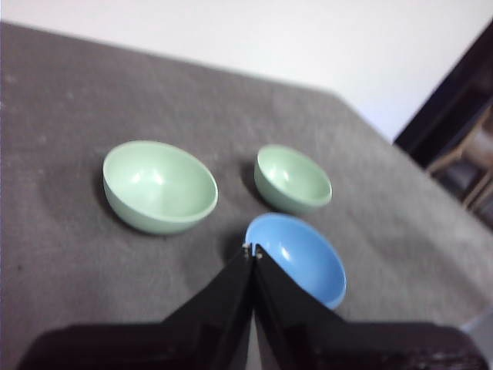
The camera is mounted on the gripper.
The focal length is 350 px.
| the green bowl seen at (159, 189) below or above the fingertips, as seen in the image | above |
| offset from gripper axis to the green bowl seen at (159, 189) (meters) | 0.124 to the left; 0.097 down |
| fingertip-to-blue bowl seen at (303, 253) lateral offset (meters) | 0.070 to the right |
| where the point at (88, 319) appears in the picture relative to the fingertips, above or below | below |
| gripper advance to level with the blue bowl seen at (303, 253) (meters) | 0.298 |
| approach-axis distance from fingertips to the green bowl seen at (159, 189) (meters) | 0.323 |
